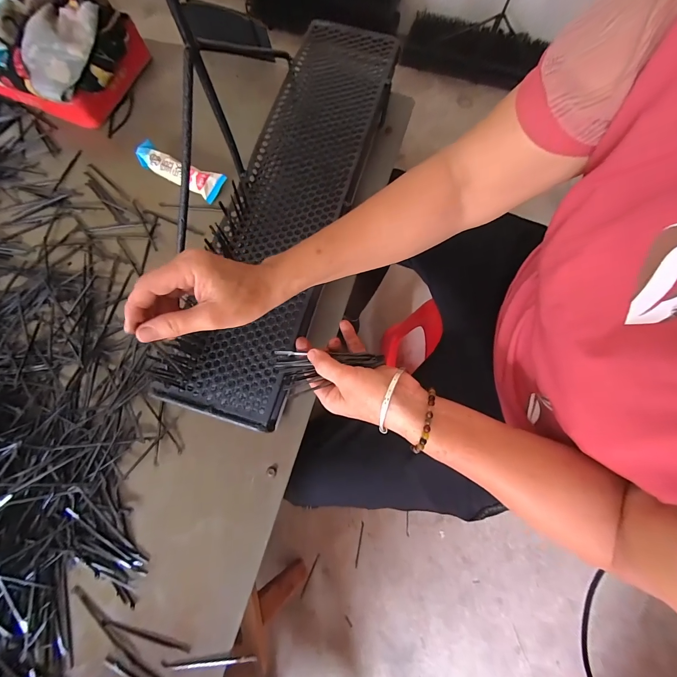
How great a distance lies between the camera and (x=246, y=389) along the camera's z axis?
359 mm

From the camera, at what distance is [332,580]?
2.760 ft

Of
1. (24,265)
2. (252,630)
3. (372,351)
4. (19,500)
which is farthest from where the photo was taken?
(372,351)

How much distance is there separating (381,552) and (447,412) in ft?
2.525

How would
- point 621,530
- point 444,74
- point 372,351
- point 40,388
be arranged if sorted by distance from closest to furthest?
point 621,530 → point 40,388 → point 372,351 → point 444,74

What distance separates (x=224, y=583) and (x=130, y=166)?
0.626 meters

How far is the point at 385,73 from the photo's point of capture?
47.7 centimetres

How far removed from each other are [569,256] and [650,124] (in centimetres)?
9.2

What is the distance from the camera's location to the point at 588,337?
24.4 centimetres

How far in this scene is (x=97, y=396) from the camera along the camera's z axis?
42.9 cm

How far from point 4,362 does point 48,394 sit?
0.080 m

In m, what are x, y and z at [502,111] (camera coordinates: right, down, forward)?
(0.130, -0.180, 0.261)

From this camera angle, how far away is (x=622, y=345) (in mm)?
222

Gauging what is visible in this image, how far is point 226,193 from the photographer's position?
0.515 m

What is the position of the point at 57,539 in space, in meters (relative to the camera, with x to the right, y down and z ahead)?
(-0.334, 0.239, 0.371)

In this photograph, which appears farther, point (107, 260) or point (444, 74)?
point (444, 74)

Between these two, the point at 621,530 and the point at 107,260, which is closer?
the point at 621,530

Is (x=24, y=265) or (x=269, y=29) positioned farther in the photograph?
(x=269, y=29)

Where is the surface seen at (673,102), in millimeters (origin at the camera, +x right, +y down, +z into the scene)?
(185, -131, 185)

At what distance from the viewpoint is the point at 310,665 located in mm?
798

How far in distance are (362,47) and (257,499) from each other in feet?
2.202

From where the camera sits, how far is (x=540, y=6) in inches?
48.88

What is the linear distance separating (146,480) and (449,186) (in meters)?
0.491
